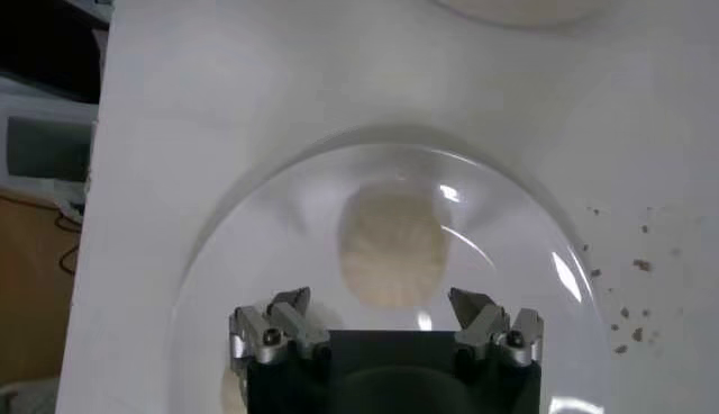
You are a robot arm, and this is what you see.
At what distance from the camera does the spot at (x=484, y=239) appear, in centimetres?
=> 28.1 cm
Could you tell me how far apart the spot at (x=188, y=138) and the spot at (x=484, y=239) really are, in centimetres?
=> 24.0 cm
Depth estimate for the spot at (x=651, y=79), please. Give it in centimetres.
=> 30.5 cm
